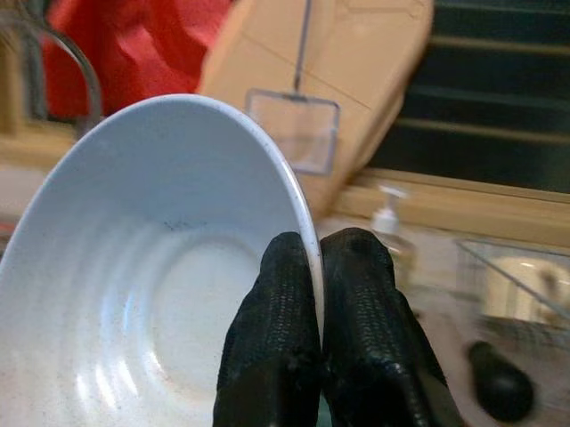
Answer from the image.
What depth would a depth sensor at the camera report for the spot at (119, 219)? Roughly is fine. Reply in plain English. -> Its depth is about 7 in.
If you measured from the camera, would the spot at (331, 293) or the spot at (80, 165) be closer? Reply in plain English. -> The spot at (331, 293) is closer.
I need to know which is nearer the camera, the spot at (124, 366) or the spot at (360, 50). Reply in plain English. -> The spot at (124, 366) is closest.
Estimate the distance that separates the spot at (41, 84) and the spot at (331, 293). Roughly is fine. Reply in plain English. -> 30 in
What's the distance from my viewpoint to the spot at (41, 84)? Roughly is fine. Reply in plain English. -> The camera is 25 in from the spot at (41, 84).
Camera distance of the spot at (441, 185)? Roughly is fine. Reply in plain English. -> Depth: 22 in.
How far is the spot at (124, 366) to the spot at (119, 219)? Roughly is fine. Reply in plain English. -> About 3 in.
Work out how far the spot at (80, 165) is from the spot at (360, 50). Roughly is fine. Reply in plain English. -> Roughly 18 in in a straight line.
